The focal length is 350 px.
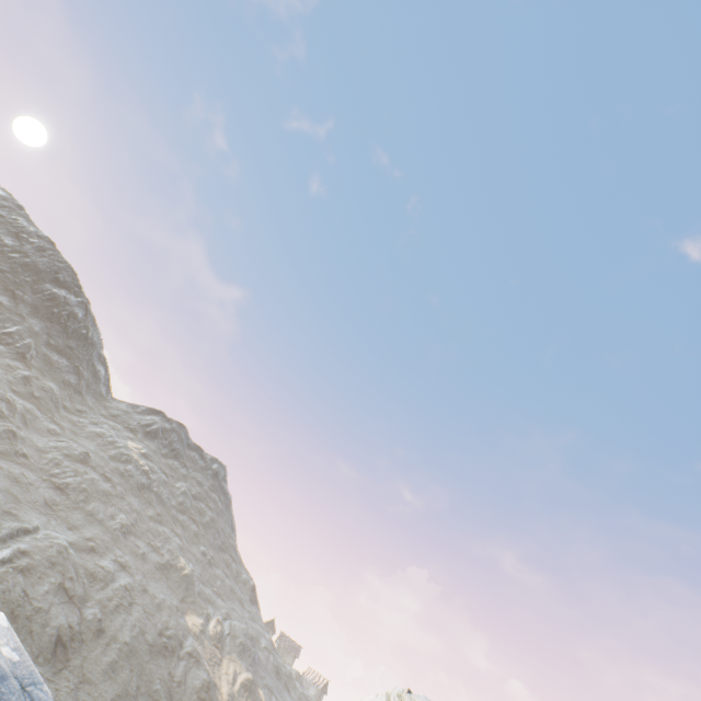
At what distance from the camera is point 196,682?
36.2 meters

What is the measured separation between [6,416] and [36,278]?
142 ft

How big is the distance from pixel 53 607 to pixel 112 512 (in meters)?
24.8

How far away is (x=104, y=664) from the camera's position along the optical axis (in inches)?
1077

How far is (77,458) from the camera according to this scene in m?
51.9

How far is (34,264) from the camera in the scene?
73062mm

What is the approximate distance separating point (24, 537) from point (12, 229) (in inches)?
2840

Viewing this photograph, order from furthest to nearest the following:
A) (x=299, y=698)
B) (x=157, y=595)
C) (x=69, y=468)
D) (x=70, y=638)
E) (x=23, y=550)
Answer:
(x=299, y=698) → (x=69, y=468) → (x=157, y=595) → (x=23, y=550) → (x=70, y=638)

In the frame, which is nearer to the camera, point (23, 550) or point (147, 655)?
point (23, 550)

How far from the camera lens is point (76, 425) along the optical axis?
2484 inches

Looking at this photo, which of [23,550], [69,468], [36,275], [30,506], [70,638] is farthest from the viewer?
[36,275]

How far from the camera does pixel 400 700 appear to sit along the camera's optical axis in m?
8.39

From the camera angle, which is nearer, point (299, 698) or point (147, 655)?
point (147, 655)

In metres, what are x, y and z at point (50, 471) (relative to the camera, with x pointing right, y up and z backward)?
(-37.85, -15.29, -44.28)

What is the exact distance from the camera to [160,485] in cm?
7269

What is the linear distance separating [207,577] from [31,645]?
1910 inches

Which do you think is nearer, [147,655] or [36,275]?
[147,655]

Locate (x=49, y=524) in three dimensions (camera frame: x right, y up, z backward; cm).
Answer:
(-3059, -1766, -3566)

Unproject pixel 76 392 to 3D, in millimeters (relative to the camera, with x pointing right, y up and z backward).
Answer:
(-56265, -8647, -71875)

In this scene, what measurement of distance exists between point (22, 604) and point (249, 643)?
41.1 meters

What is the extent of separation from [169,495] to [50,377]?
32.4 meters

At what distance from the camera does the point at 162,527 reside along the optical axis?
62312 millimetres

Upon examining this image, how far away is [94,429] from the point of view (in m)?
66.9
